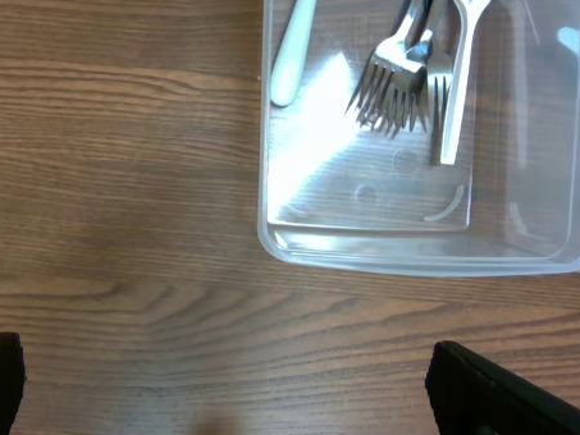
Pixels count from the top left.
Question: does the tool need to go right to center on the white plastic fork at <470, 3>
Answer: yes

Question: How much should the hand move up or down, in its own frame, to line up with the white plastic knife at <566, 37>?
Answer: up: 5.1 cm

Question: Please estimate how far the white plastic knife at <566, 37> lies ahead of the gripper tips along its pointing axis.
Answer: 26.8 cm

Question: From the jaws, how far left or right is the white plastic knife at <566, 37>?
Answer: right: 25.7 cm

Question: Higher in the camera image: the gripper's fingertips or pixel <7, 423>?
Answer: the gripper's fingertips

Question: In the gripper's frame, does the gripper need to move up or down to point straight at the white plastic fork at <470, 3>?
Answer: up

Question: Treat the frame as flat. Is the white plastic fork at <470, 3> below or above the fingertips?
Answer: above

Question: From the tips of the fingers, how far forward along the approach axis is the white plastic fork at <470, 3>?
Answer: 26.6 cm

